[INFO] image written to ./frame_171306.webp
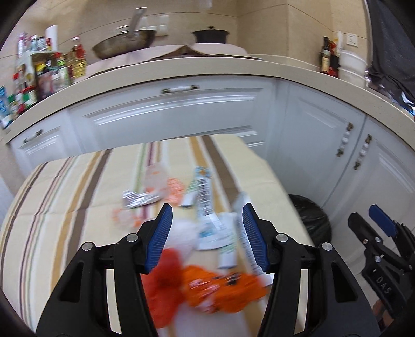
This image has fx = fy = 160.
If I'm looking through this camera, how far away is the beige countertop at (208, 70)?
~0.44 m
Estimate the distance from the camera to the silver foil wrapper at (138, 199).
~0.24 m
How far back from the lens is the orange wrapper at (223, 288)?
~0.12 m
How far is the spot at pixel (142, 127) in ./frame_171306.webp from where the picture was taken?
~0.50 m
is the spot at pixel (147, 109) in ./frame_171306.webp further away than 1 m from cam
No
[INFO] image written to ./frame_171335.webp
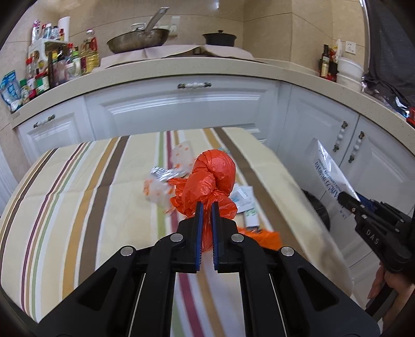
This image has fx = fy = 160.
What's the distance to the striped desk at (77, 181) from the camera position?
~0.27 m
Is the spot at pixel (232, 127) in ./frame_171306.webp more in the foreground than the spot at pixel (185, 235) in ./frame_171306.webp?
No
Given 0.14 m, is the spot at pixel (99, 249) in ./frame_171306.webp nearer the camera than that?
Yes
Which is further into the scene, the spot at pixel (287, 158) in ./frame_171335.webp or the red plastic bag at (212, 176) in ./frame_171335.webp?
The spot at pixel (287, 158) in ./frame_171335.webp
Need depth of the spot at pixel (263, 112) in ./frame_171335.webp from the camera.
~0.68 m
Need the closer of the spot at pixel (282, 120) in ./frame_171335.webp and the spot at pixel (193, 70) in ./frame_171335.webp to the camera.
The spot at pixel (193, 70) in ./frame_171335.webp
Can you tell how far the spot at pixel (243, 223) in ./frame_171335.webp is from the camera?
~0.21 m
